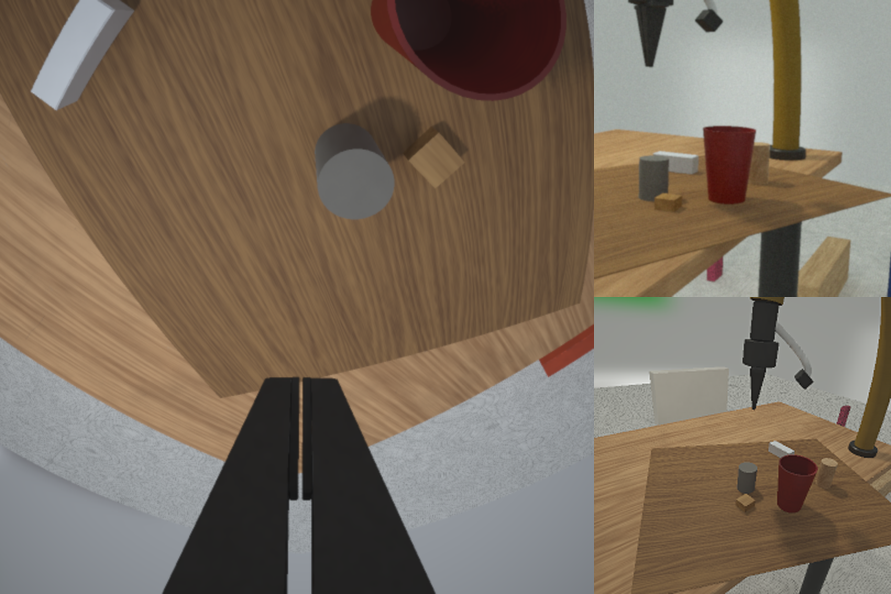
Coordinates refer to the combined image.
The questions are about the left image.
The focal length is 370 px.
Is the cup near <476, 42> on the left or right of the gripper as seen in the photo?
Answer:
Right.
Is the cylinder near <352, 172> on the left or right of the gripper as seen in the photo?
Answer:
Right.
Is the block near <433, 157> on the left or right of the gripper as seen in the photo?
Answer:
Right.
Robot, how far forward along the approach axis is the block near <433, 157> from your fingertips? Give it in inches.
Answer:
7.0 inches.
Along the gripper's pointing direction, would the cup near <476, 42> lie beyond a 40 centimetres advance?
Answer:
No.
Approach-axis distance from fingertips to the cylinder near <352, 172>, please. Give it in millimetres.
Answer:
133 millimetres.
